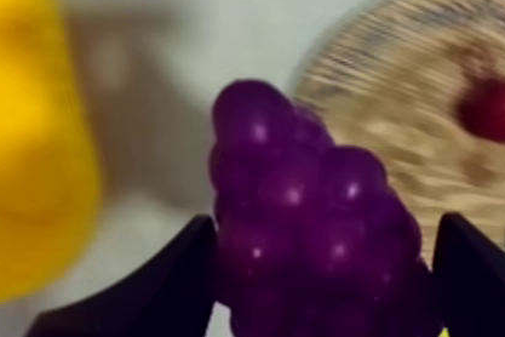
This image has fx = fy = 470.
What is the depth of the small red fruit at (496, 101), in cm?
35.6
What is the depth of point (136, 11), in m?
0.34
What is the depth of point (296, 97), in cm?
34.7
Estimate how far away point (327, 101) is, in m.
0.35
